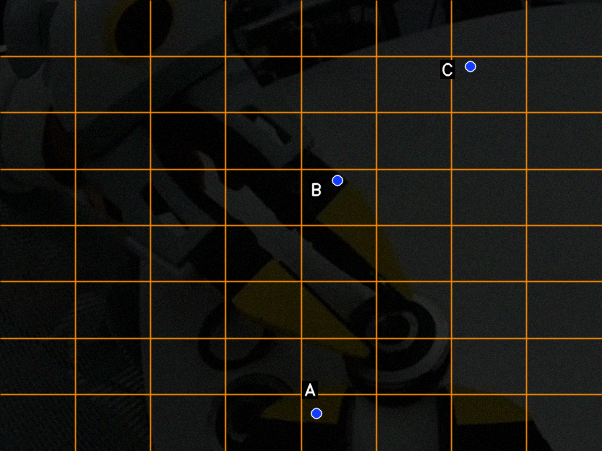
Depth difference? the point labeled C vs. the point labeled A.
10.7 inches
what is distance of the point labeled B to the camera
5.2 inches
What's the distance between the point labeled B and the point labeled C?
13.4 inches
